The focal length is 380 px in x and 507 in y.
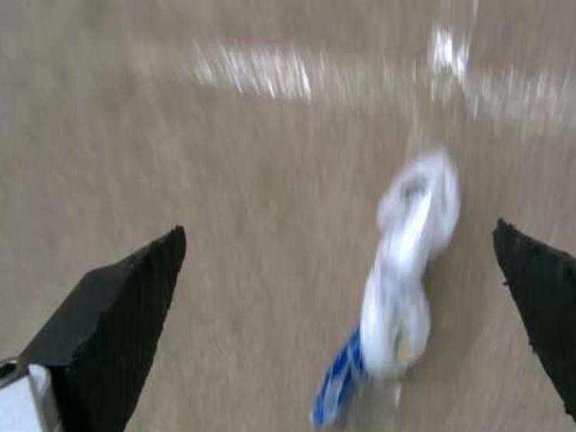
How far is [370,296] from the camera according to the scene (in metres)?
0.30

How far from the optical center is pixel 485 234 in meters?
0.32

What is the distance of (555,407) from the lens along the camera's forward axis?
0.27m

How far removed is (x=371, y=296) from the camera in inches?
11.85

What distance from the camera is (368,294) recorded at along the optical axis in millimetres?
309
